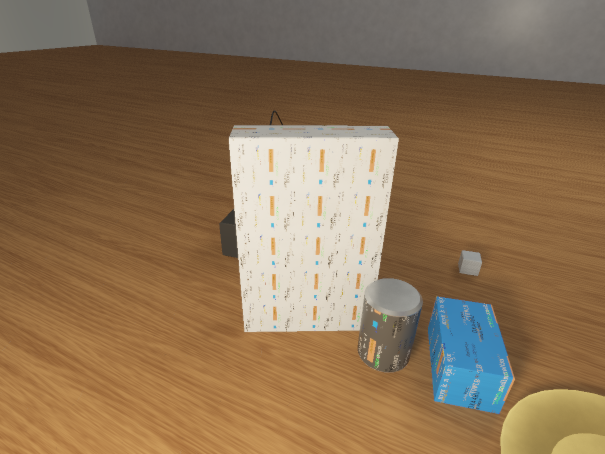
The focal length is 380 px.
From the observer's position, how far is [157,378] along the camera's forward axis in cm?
50.2

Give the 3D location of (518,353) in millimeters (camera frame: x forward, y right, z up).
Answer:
(553, 313, -183)

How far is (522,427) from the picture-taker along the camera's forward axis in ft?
1.449

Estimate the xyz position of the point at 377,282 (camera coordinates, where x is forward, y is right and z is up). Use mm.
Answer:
(513, 101, -75)

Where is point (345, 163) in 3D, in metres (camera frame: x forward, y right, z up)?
(0.448, 0.050, 0.074)

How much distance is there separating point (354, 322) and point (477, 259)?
28.6 centimetres

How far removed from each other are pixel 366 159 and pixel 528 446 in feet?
1.210

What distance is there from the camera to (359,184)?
1.517 ft

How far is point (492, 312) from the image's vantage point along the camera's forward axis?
1.739 ft

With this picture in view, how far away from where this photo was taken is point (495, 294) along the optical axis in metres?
0.667

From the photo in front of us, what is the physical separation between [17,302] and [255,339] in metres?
0.410

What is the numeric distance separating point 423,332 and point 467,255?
0.208 metres

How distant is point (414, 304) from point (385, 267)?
25.6cm

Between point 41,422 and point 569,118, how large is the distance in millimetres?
2144

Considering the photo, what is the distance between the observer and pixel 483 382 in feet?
1.471

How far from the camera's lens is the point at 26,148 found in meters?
1.289

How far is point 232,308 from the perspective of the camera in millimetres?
623

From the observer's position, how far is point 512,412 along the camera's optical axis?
45.6 cm
